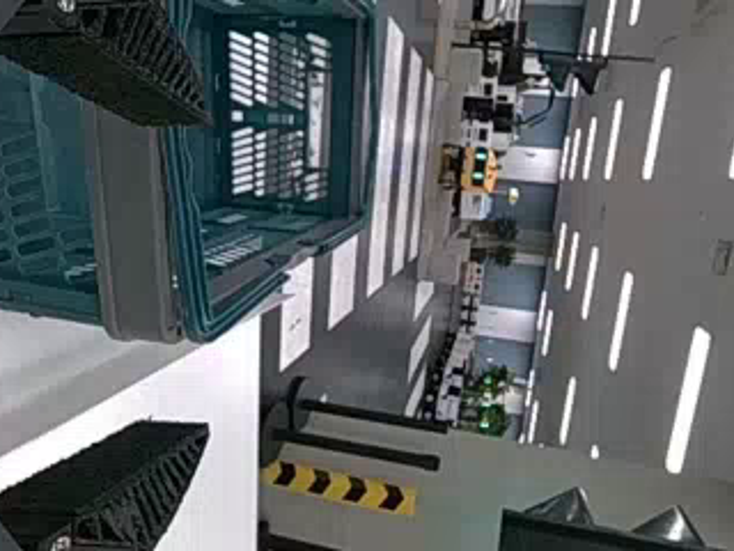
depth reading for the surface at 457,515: 2.4 m
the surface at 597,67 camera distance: 5.6 m
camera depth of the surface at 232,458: 0.6 m
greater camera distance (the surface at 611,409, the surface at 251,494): the surface at 611,409
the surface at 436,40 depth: 5.8 m
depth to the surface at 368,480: 2.5 m
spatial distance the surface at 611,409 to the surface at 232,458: 6.3 m
